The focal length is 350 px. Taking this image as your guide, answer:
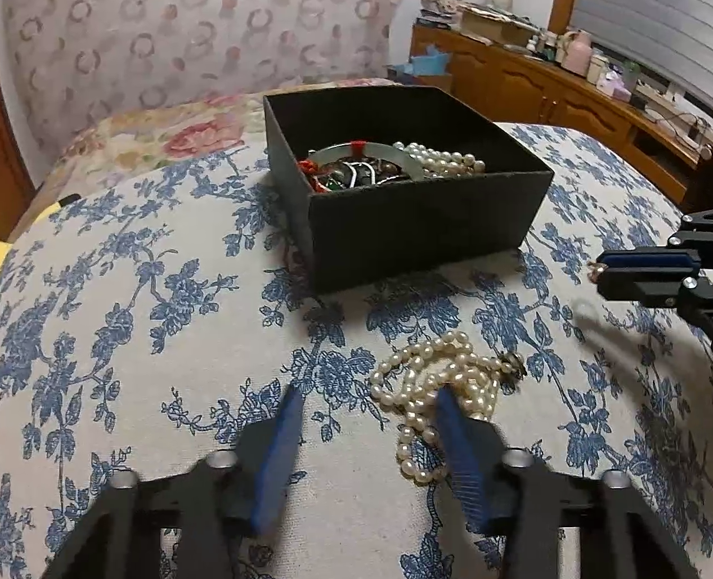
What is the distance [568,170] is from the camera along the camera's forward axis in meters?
0.28

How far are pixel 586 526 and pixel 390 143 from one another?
25.2cm

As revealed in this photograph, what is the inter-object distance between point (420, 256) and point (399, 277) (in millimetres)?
15

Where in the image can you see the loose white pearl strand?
(439,373)

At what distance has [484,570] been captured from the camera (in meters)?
0.09

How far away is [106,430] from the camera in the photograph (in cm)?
11.1

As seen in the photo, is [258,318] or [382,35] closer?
[258,318]

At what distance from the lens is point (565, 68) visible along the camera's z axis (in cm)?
119.0

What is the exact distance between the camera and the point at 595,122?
1.02m

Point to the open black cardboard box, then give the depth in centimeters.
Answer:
[416, 216], 14.3 centimeters

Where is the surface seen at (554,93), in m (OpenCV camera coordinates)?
(0.837, -0.861, 1.135)

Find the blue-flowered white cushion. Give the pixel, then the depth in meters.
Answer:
(146, 289), 0.161 meters

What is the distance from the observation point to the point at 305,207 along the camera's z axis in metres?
0.13

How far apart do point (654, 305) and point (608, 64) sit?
1727 mm

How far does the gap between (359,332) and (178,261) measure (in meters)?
0.11

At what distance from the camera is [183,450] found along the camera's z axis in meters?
0.11

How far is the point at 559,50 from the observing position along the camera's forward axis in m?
1.23

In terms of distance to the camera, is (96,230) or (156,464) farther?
(96,230)

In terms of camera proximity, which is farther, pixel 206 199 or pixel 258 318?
pixel 206 199

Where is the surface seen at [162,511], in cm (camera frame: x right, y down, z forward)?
(-4.7, 5.2, 6.0)
